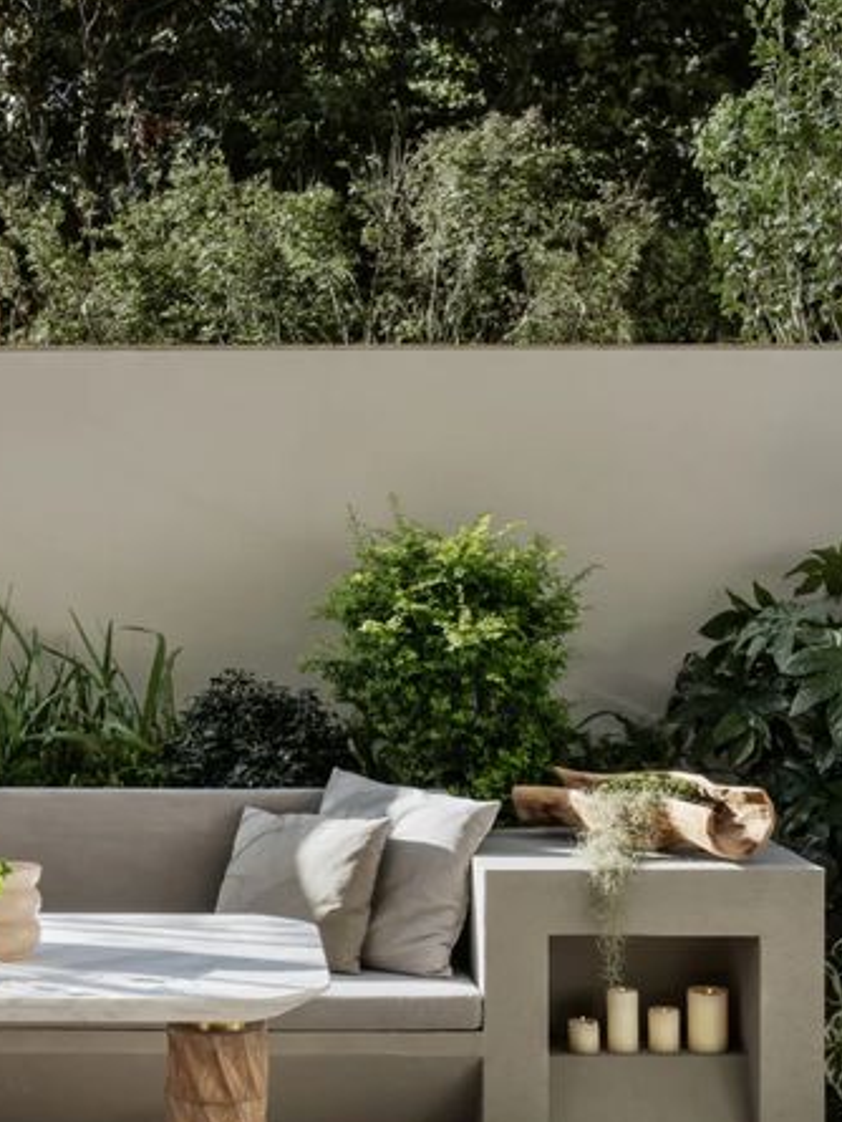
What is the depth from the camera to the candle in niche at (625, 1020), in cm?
422.7
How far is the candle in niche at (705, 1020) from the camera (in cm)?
422.3
